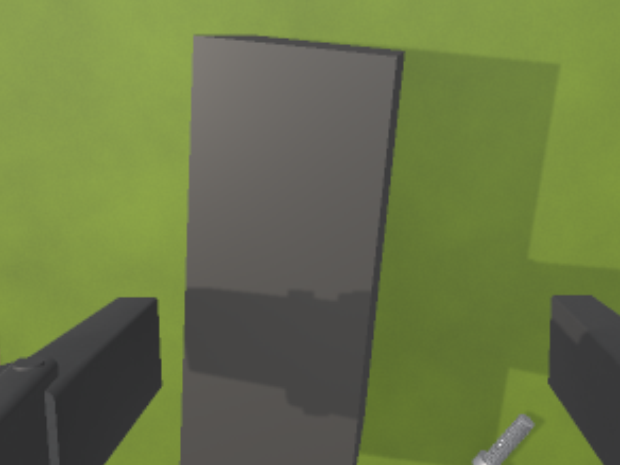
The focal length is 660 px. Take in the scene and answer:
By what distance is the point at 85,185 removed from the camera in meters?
0.225

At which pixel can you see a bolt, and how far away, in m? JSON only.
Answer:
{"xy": [502, 449], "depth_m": 0.220}

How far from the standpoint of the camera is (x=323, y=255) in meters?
0.157

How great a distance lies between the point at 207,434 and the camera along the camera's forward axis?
0.177 m

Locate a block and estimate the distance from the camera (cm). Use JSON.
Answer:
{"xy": [283, 274], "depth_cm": 16.0}

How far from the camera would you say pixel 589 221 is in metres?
0.200

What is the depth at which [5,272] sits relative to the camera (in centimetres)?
24.0

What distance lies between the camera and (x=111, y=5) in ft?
0.677
